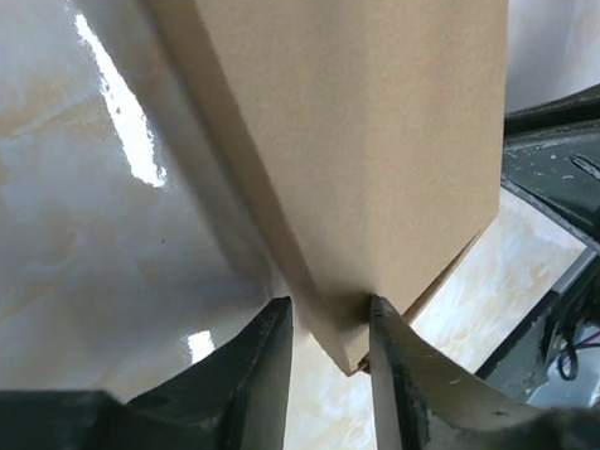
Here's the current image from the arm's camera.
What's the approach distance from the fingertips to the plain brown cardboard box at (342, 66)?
1.1cm
